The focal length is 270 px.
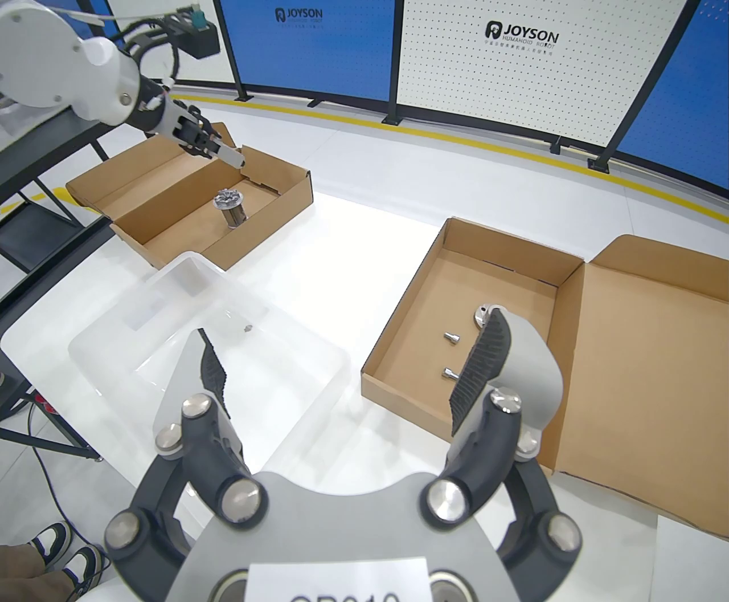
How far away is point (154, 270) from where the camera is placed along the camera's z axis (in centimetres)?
49.3

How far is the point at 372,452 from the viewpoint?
0.308m

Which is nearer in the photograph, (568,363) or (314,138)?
(568,363)

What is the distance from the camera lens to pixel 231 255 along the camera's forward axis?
18.51 inches

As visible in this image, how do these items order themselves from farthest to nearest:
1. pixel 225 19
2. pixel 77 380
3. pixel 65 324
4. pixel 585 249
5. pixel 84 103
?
pixel 225 19 > pixel 585 249 > pixel 65 324 > pixel 77 380 > pixel 84 103

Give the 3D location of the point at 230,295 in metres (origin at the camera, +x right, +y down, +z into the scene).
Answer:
(-0.190, 0.001, 0.403)

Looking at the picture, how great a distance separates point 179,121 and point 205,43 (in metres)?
0.096

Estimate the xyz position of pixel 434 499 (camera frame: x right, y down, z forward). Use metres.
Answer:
(0.015, 0.041, 0.054)

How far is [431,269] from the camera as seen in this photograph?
45.0 cm

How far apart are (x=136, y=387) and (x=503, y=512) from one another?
1.562 feet

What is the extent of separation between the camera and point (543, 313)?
15.35 inches

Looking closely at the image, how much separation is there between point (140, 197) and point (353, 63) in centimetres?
160.4

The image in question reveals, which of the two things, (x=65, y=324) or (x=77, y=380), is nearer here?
(x=77, y=380)

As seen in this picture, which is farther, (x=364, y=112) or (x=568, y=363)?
(x=364, y=112)

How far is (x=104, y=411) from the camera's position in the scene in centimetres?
34.6

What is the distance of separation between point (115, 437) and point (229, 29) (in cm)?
241.1

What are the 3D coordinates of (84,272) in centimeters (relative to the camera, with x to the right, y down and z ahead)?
(-53.9, -4.4, 50.8)

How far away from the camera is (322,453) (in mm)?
309

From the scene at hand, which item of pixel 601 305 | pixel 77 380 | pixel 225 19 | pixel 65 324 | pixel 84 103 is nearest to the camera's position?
pixel 84 103

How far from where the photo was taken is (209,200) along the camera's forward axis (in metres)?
0.598

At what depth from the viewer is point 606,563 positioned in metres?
0.245

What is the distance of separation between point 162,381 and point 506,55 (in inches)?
73.07

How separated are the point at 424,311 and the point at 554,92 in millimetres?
1629
